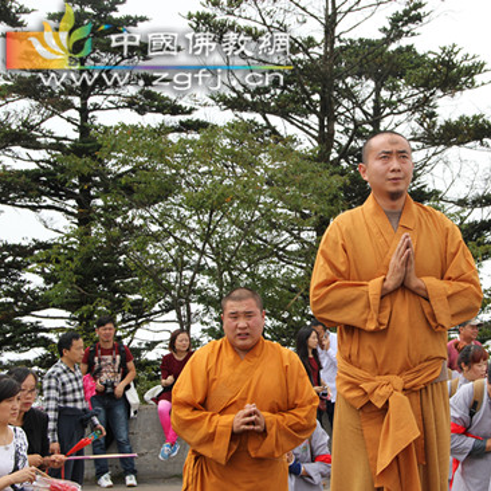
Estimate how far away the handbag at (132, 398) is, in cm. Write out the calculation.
Endpoints: (129, 385), (136, 415)
Actual size ~ 30.6 cm
Size in the image = sqrt((136 - 129)**2 + (415 - 385)**2) = 31 px
Focal length ~ 810 px
Depth = focal length * actual size / size in the image = 810 * 30.6 / 31 = 799.5 cm
